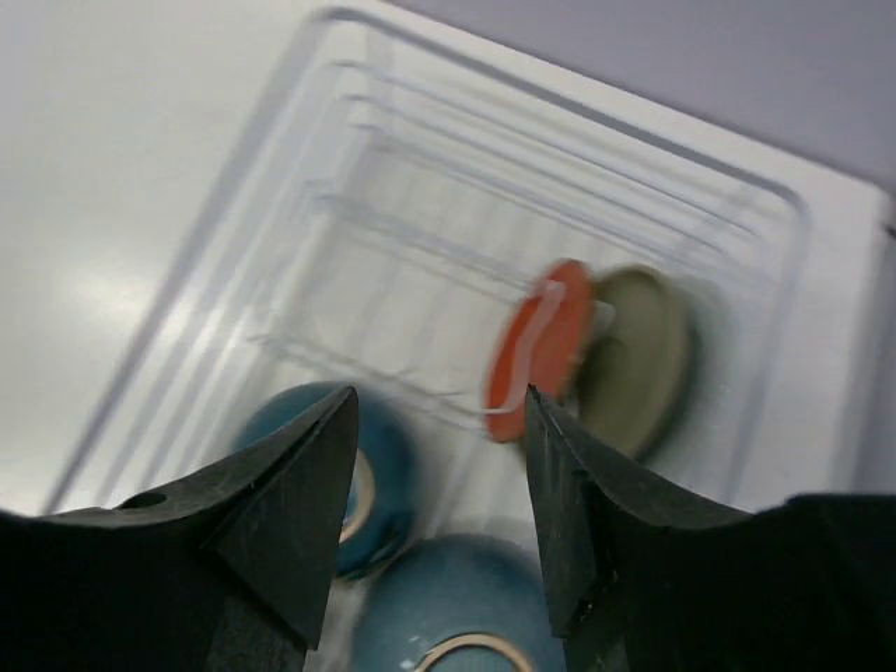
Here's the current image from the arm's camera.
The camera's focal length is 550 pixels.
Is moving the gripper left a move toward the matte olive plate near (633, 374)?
No.
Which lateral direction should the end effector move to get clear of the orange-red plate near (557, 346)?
left
